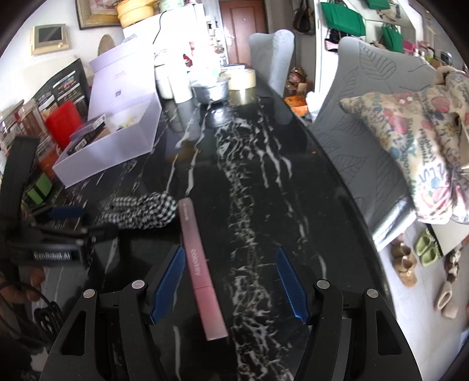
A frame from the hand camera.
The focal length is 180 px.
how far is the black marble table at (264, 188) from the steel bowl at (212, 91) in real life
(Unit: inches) 11
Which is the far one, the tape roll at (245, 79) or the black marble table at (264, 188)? tape roll
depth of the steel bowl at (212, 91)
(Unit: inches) 13
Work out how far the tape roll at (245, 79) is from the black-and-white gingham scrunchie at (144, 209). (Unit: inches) 18
